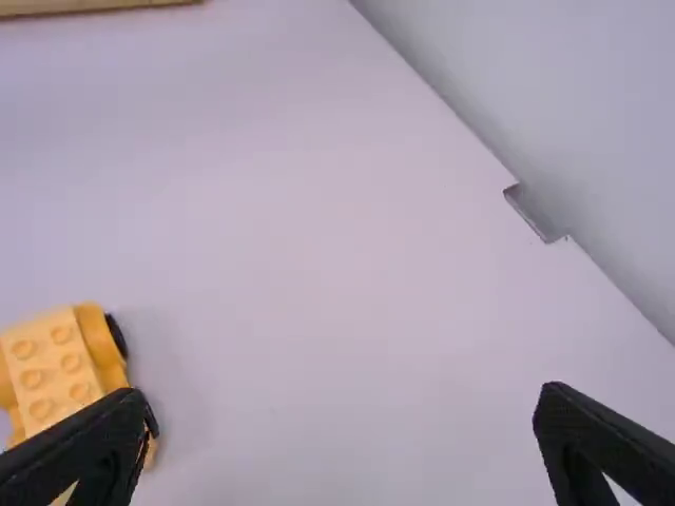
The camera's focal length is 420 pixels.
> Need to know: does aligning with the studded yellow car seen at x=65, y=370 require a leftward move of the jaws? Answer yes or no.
Yes.
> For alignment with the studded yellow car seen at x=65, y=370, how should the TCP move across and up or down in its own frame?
Left: 132 mm, down: 62 mm.
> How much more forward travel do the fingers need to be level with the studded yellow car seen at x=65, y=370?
82 mm.
